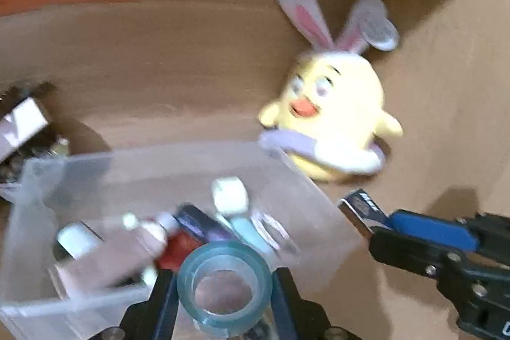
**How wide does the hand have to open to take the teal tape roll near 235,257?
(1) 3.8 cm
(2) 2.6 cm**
1

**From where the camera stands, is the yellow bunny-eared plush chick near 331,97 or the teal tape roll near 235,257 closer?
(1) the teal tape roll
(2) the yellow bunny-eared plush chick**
1

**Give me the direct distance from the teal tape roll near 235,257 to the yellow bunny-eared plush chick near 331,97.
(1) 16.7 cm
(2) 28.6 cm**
2

